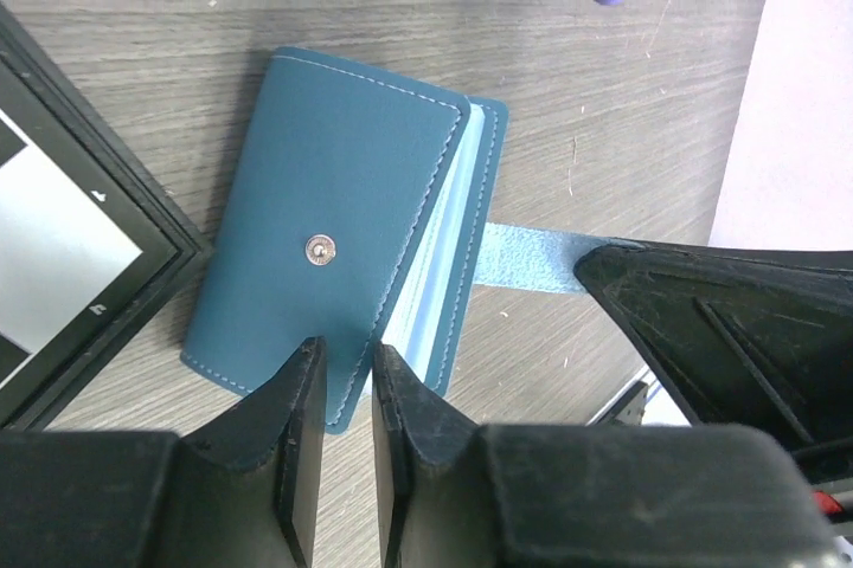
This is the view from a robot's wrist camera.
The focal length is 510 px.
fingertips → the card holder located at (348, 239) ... 3.1 centimeters
